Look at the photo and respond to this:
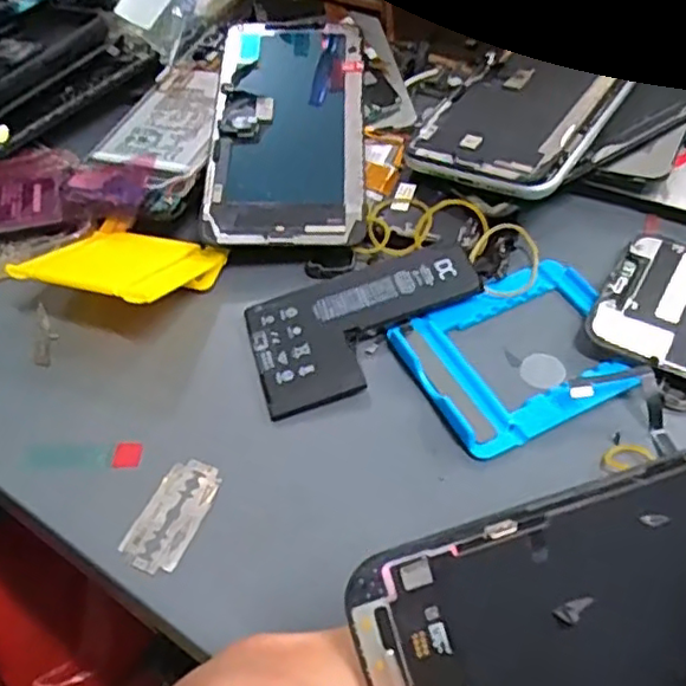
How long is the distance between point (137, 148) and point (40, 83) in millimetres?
86

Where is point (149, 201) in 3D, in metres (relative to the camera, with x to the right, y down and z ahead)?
(-0.089, -0.065, 0.336)

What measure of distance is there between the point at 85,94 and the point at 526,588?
0.36 m

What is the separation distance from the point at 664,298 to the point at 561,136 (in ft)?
0.29

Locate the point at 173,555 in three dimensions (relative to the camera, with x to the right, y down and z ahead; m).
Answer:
(-0.057, 0.071, 0.244)

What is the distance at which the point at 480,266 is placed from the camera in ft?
1.03

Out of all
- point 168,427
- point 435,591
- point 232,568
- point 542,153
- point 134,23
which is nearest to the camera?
point 435,591

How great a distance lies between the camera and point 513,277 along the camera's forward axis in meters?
0.31

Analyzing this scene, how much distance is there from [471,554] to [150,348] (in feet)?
0.64

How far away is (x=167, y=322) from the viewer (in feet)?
1.04

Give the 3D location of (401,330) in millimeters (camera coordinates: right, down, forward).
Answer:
(23, -5, 291)

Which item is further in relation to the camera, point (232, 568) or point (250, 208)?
point (250, 208)

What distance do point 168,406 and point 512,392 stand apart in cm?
13.2

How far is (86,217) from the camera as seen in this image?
13.80 inches

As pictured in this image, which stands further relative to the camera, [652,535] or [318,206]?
[318,206]

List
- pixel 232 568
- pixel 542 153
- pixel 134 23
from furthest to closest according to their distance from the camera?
pixel 134 23 → pixel 542 153 → pixel 232 568

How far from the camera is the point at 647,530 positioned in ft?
0.53

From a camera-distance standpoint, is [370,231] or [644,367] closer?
[644,367]

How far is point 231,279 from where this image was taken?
328 mm

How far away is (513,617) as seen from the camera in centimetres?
15.8

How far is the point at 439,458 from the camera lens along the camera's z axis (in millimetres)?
259

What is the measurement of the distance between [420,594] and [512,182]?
20.7cm

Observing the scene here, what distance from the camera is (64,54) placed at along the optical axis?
407 mm
